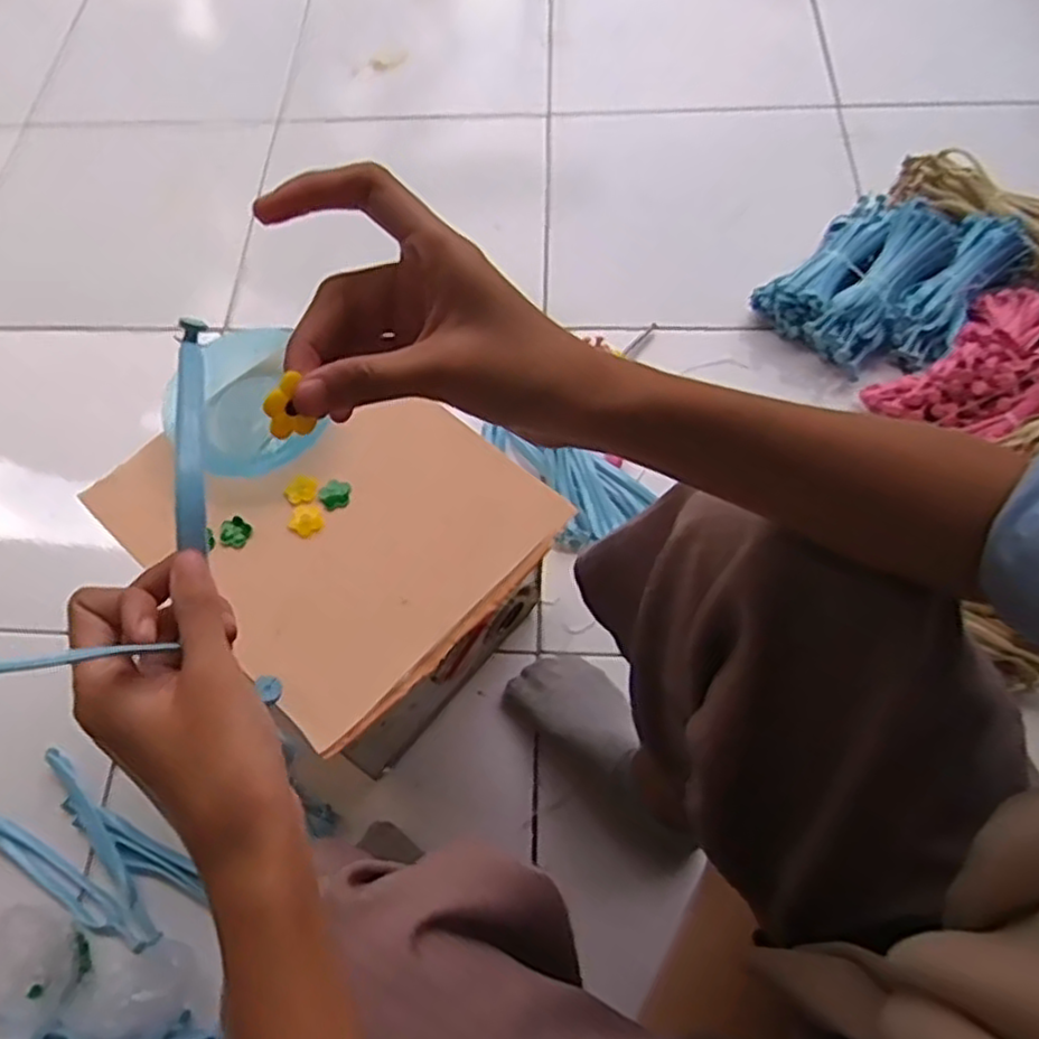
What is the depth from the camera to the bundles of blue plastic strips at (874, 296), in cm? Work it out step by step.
Opposite edges: (835, 366), (1007, 217)
Real size across the line of sight ≈ 25.6 cm
Size in pixels = √((1007 − 835)² + (366 − 217)²) = 228 px
Focal length ≈ 770 px
Distance = focal length × real size / size in pixels = 770 × 25.6 / 228 = 86.5 cm
